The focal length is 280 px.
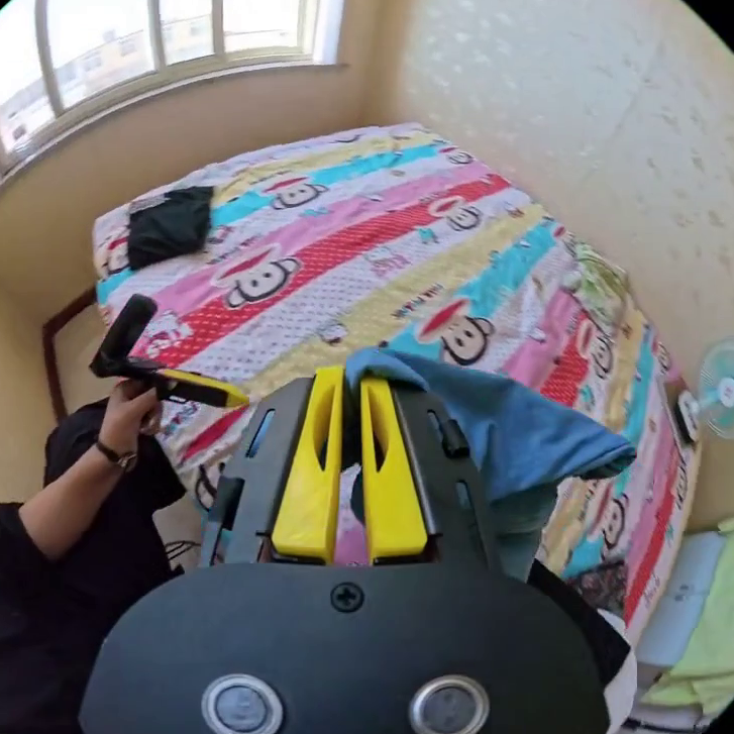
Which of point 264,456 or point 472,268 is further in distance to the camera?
point 472,268

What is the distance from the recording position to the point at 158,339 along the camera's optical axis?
1.633 feet

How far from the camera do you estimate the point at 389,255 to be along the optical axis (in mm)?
716

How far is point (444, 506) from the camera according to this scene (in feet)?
0.219

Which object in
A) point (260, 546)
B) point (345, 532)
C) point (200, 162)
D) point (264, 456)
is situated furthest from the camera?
point (200, 162)

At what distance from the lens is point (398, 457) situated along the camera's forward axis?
3.14 inches

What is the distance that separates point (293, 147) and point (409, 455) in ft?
4.172

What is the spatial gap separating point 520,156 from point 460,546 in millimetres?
1550

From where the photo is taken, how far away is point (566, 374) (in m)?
0.666

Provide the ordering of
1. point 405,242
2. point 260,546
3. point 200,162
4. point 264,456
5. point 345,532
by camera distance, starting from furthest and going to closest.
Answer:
point 200,162, point 405,242, point 345,532, point 264,456, point 260,546

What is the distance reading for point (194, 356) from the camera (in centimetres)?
49.9

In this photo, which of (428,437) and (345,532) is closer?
(428,437)

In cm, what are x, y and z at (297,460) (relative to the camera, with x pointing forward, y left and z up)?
(7.6, 2.0, -2.7)

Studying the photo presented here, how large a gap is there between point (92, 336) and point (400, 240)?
1658 millimetres

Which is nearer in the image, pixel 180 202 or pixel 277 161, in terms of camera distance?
pixel 180 202

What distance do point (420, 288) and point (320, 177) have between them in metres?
0.574

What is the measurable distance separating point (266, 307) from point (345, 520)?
458mm

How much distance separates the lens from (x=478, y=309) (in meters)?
0.692

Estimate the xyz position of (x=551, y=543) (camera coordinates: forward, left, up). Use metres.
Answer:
(0.467, -0.411, -0.372)

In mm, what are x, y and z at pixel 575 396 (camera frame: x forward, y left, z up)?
(641, -561, -71)

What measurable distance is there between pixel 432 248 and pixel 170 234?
0.727m

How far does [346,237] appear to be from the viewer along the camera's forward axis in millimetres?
725

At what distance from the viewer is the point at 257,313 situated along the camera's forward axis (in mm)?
575
